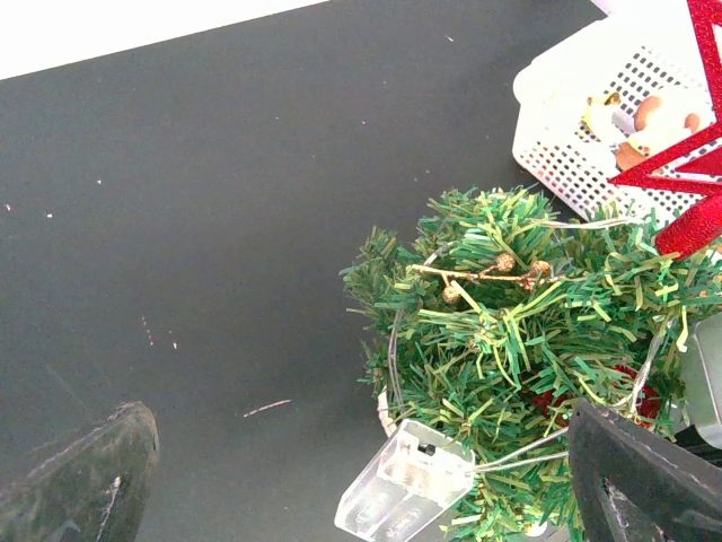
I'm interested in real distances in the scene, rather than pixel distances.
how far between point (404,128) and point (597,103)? 0.269 metres
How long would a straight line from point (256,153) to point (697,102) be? 0.548 metres
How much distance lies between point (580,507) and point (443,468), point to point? 0.083 metres
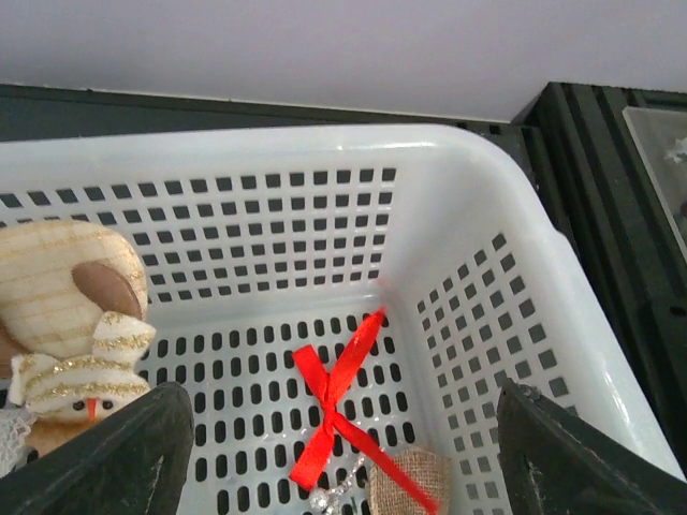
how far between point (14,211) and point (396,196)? 0.163 metres
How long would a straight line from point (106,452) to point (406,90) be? 0.379 metres
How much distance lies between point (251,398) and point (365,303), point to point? 0.083 metres
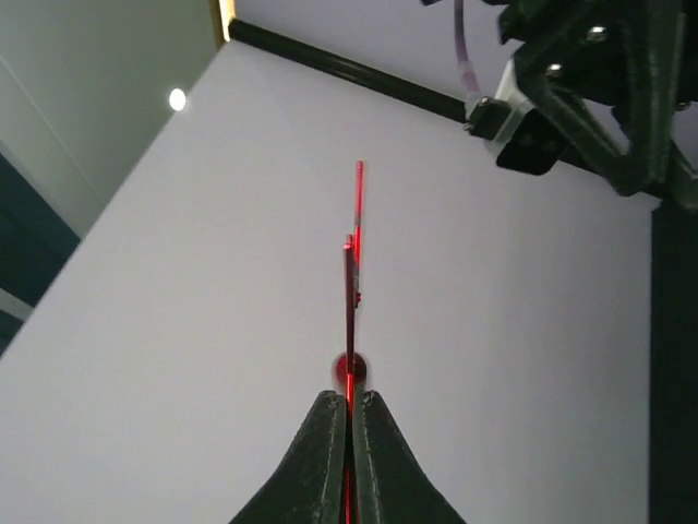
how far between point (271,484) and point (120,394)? 0.588 metres
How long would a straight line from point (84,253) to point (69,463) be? 0.279 metres
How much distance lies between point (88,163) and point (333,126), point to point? 1.831 metres
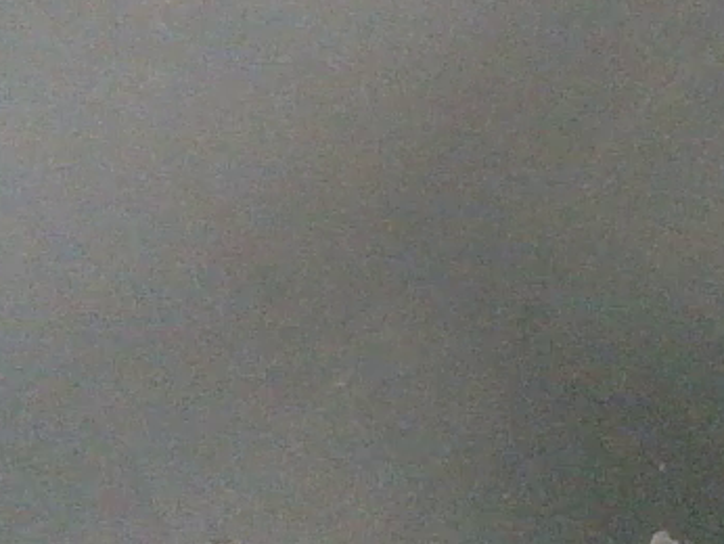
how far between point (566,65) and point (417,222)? 0.069 metres
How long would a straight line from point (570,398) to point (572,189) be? 0.064 metres
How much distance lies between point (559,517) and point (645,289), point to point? 0.072 metres
